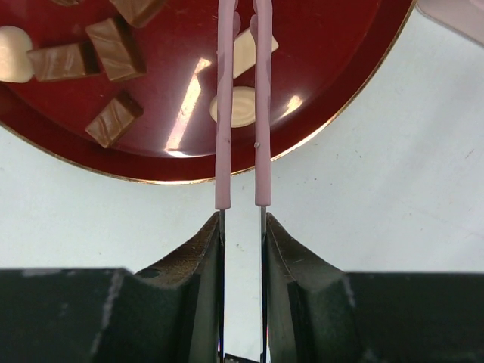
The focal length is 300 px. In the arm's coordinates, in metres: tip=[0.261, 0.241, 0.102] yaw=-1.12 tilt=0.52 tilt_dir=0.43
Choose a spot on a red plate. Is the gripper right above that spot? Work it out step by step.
Red plate: at (333, 41)
Going straight down, the gripper lands at: (243, 177)
Error right in the image ≈ 0.060 m
Error up in the image ≈ 0.085 m
Image right, in the arm's axes = (cos(yaw), sin(yaw)) = (cos(-1.12), sin(-1.12)) = (0.436, -0.900)
Image up, in the arm's axes = (-sin(yaw), cos(yaw)) = (0.900, 0.436)
Move = error right × image right + error up × image up = 0.060 × (0.436, -0.900) + 0.085 × (0.900, 0.436) = (0.103, -0.017) m
New position = tip + move = (0.261, 0.241) + (0.103, -0.017) = (0.364, 0.224) m
Length of the move = √(0.103² + (-0.017)²) = 0.104 m
Lined up (within 0.02 m)? 0.104 ≥ 0.02, so no
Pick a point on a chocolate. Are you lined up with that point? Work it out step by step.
Chocolate: at (115, 120)
Going straight down, the gripper lands at: (243, 177)
Error right in the image ≈ -0.084 m
Error up in the image ≈ 0.038 m
Image right, in the arm's axes = (cos(yaw), sin(yaw)) = (cos(-1.12), sin(-1.12)) = (0.436, -0.900)
Image up, in the arm's axes = (-sin(yaw), cos(yaw)) = (0.900, 0.436)
Move = error right × image right + error up × image up = -0.084 × (0.436, -0.900) + 0.038 × (0.900, 0.436) = (-0.002, 0.092) m
New position = tip + move = (0.261, 0.241) + (-0.002, 0.092) = (0.259, 0.333) m
Length of the move = √((-0.002)² + 0.092²) = 0.092 m
Lined up (within 0.02 m)? 0.092 ≥ 0.02, so no
